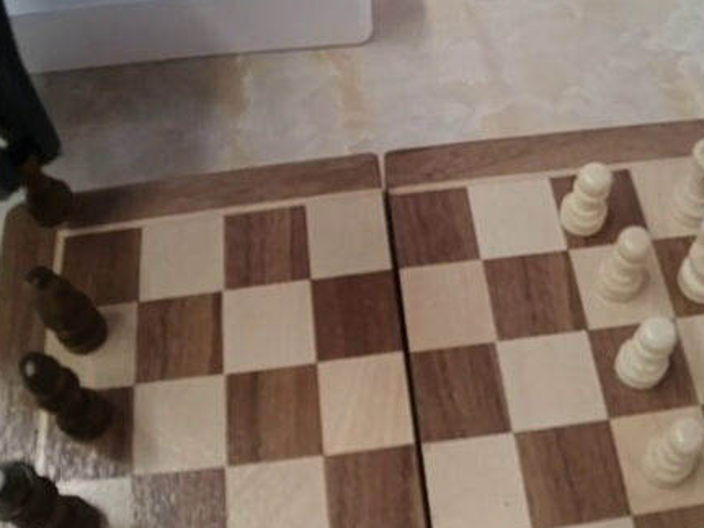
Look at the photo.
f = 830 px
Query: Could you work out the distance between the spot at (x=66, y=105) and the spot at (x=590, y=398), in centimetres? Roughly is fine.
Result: Just about 26 centimetres.
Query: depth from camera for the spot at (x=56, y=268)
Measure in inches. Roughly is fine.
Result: Roughly 12 inches.
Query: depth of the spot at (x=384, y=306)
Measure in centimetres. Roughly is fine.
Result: I'd estimate 27 centimetres.
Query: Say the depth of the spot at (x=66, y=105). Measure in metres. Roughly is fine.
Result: The spot at (x=66, y=105) sits about 0.37 metres away.
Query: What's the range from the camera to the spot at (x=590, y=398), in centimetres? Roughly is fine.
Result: Somewhere near 25 centimetres.
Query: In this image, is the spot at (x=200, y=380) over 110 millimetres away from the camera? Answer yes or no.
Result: Yes
